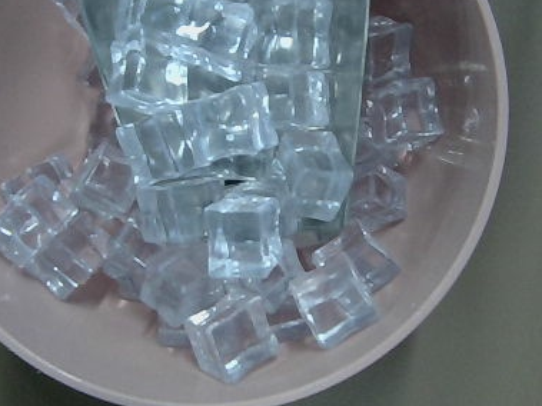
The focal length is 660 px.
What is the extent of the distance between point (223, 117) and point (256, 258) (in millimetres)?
48

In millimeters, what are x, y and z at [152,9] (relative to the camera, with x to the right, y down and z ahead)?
(-41, -67, 228)

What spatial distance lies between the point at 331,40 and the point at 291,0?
19 mm

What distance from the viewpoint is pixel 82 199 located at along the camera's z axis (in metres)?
0.254

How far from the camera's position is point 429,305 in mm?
215

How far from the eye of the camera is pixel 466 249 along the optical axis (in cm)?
21.5

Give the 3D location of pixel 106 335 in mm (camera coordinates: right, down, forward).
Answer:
(-62, 50, 252)

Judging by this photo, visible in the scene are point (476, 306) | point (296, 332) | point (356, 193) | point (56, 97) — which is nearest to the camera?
point (296, 332)

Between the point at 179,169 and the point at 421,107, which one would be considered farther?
the point at 421,107

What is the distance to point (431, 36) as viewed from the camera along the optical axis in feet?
0.841

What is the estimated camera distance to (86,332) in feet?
0.814

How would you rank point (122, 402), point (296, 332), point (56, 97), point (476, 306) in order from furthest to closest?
point (476, 306), point (56, 97), point (296, 332), point (122, 402)

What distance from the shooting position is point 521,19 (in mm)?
318

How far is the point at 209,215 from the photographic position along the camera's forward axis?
0.223m

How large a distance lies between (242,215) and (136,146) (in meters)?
0.045

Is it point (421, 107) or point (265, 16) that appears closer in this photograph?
point (265, 16)

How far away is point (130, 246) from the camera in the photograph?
9.97 inches

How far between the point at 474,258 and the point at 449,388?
61 mm

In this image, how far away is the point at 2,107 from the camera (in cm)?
26.3

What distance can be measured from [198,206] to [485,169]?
0.098 meters

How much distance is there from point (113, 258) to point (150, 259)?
0.82 inches

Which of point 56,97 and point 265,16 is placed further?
point 56,97

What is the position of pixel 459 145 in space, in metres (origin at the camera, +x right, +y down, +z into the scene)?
(0.070, -0.022, 0.246)
